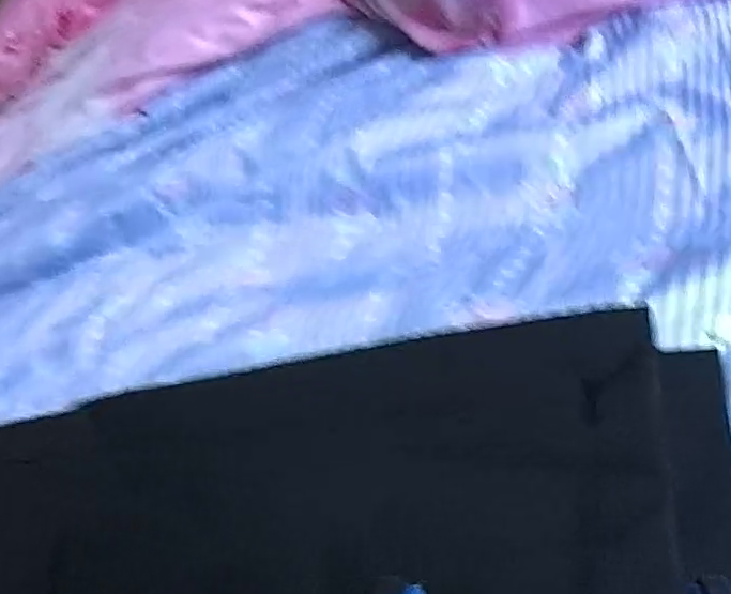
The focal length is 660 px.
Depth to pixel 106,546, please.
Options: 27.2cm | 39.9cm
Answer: 27.2cm
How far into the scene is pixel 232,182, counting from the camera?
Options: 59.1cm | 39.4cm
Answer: 39.4cm
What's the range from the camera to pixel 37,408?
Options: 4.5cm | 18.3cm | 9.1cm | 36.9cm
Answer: 36.9cm
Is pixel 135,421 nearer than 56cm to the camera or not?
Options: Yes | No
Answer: Yes
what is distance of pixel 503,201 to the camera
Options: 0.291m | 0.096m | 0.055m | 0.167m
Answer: 0.291m
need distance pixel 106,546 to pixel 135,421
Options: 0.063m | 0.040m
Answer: 0.063m
